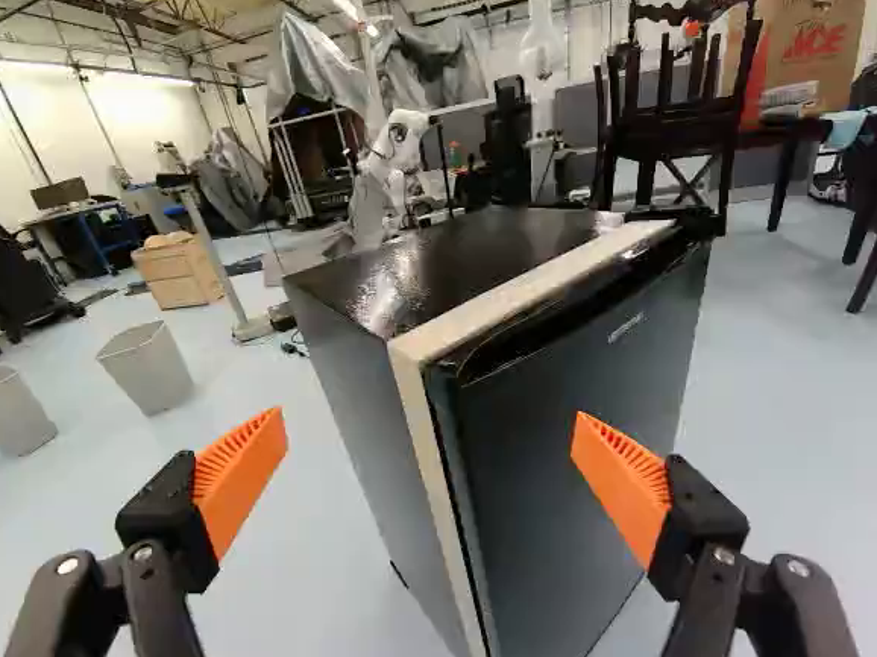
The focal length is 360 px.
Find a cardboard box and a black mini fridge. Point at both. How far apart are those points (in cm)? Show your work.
Cardboard box: pixel (173, 266), depth: about 290.8 cm
Black mini fridge: pixel (465, 339), depth: about 29.8 cm
Offset in the image plane: about 220.5 cm
Depth offset = 290.8 - 29.8 = 261.0 cm
Distance = sqrt(offset in the image plane^2 + depth offset^2) = sqrt(220.5^2 + 261.0^2) = 341.7 cm
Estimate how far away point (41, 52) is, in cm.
456.6
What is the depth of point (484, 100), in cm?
315.7
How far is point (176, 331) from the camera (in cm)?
275.2
